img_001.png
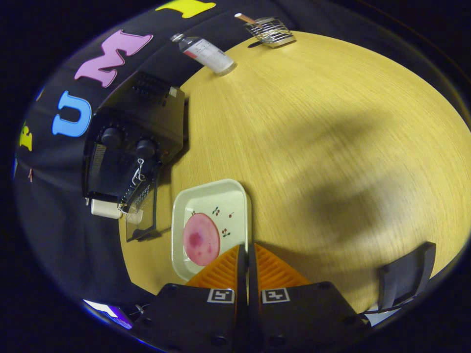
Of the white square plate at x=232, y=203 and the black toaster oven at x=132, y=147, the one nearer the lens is the white square plate.
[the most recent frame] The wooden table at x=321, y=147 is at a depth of 14.4 centimetres.
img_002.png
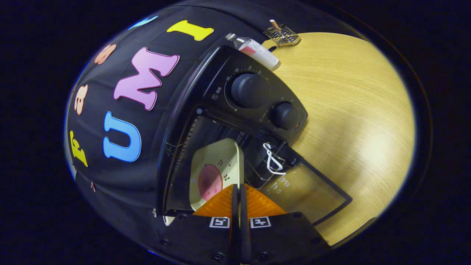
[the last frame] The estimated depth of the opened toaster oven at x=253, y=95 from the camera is 10.3 centimetres.
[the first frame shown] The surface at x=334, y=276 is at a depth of 9.7 centimetres.
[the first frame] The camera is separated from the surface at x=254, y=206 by 17.5 centimetres.
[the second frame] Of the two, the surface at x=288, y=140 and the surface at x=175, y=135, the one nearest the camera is the surface at x=175, y=135.
